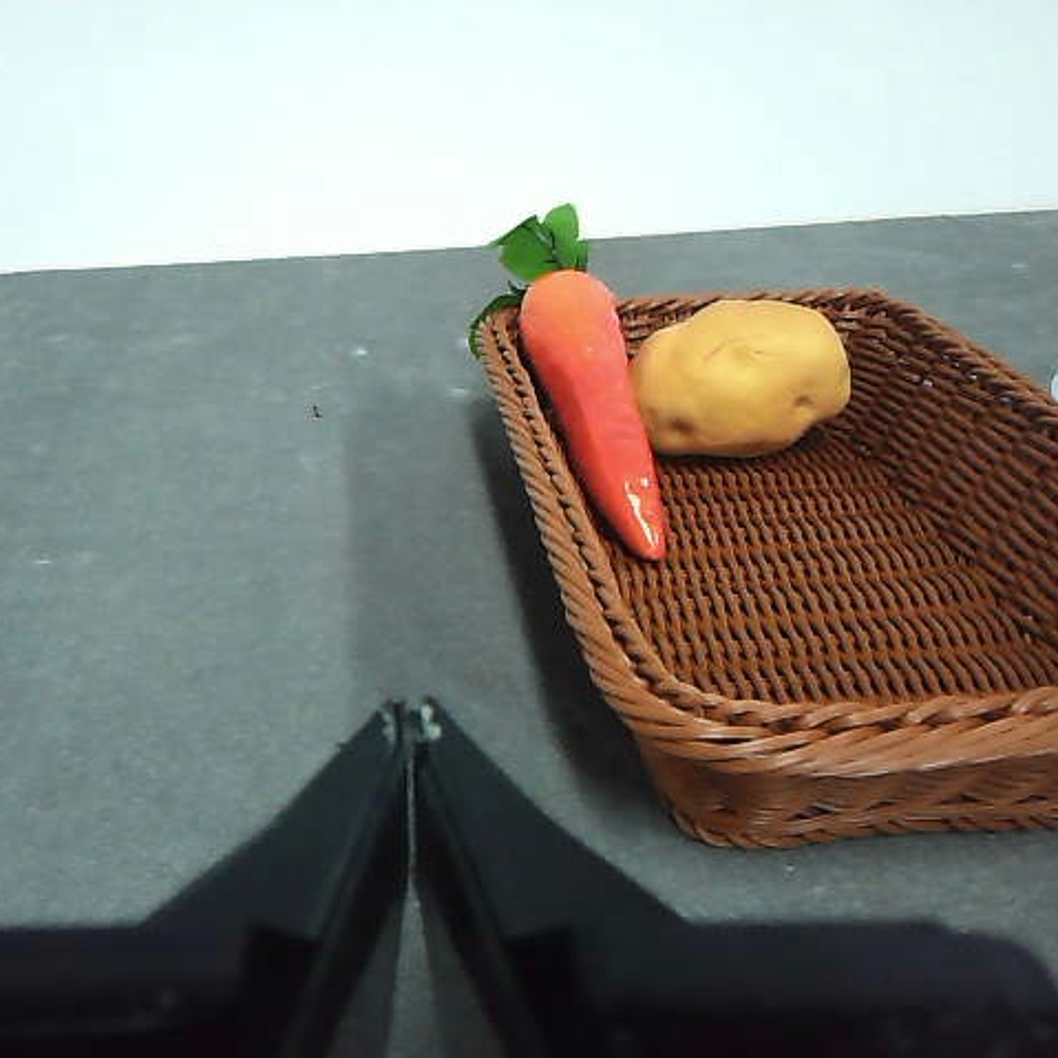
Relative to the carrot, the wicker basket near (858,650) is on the right in the image.
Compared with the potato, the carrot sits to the left in the photo.
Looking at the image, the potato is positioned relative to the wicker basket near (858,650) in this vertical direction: up.
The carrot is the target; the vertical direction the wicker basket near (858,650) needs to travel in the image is up.
